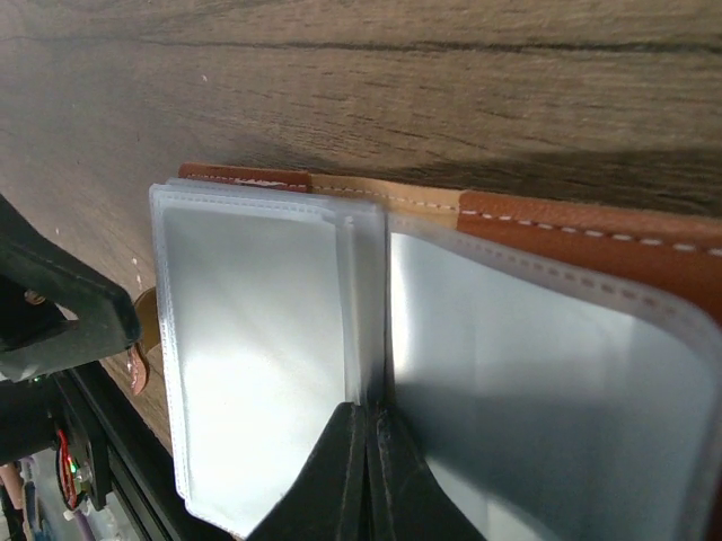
Of the surface at column 75, row 380 and the surface at column 404, row 344, which lies nearer to the camera? Answer: surface at column 404, row 344
Of the surface at column 265, row 154 and the surface at column 345, row 294, which lies nearer to the camera? Answer: surface at column 345, row 294
Quick one: depth of the surface at column 325, row 224 (centimetres)? Roughly is fine. Answer: 8
Estimate, in the real 3D scene, the distance from the surface at column 308, row 312 to the surface at column 325, row 224. Answer in centimetres. Roughly is fine. Answer: 2
Along the viewing direction, how far away is the surface at column 308, row 312 (centimetres)? Roughly is fine. Answer: 9
What is the depth value of the surface at column 288, row 25 (centimetres)? Roughly is fine. Answer: 10
What is the direct line distance between the surface at column 265, row 154 and the surface at column 404, row 344 (centimetres)? Roughly is fine. Answer: 6
